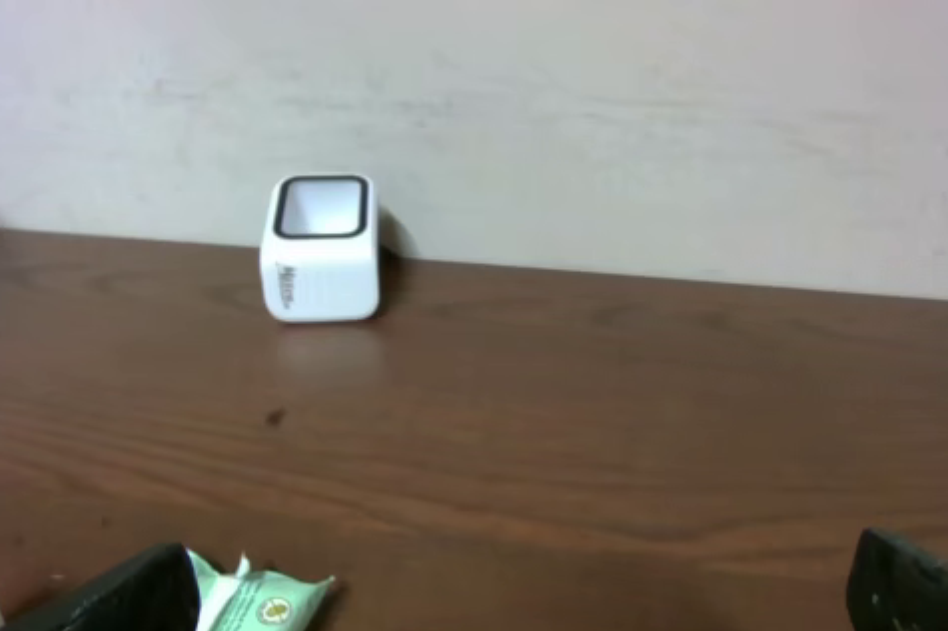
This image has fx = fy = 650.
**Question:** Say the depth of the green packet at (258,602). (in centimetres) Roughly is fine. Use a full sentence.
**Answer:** The green packet at (258,602) lies at roughly 26 centimetres from the camera.

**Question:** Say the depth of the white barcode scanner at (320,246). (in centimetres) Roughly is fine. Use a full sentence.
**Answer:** The white barcode scanner at (320,246) lies at roughly 49 centimetres from the camera.

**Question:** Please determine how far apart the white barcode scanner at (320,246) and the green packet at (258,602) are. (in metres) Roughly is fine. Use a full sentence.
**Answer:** Taking depth into account, the white barcode scanner at (320,246) and the green packet at (258,602) are 0.30 metres apart.

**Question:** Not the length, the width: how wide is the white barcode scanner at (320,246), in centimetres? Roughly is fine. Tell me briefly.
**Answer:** The white barcode scanner at (320,246) is roughly 9 centimetres across.

